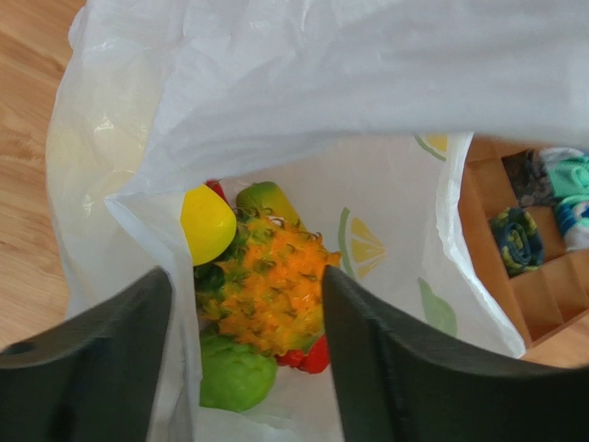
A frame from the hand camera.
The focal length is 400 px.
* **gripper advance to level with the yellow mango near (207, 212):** 55 mm
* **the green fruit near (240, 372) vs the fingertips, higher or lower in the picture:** lower
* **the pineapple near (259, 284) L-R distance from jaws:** 6 mm right
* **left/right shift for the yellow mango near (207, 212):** 21 mm left
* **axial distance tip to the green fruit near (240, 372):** 28 mm
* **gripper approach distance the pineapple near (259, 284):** 58 mm
